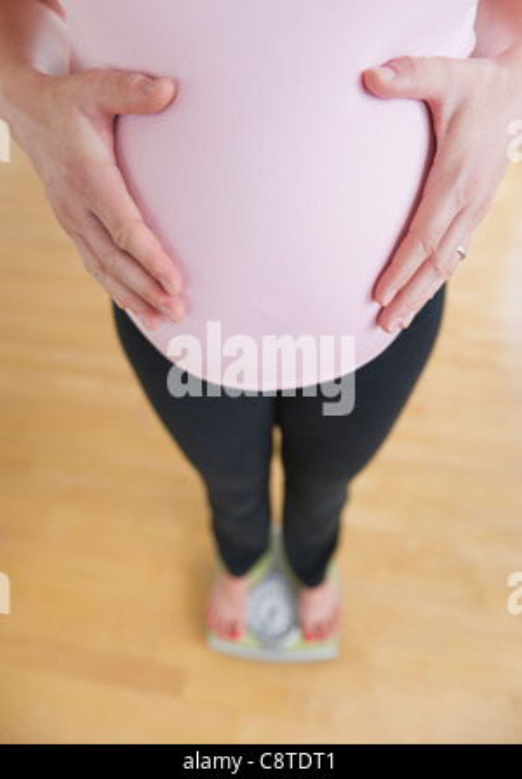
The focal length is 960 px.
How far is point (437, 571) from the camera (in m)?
1.968
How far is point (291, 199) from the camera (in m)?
1.063
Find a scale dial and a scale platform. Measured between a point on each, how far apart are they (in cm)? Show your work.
Scale dial: at (274, 611), depth ≈ 192.5 cm
Scale platform: at (275, 614), depth ≈ 192.0 cm
Offset in the image plane ≈ 0.7 cm
Depth offset = 192.5 - 192.0 = 0.5 cm
Total distance = sqrt(offset in the image plane^2 + depth offset^2) = sqrt(0.7^2 + 0.5^2) = 0.9 cm
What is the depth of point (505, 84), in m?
1.122
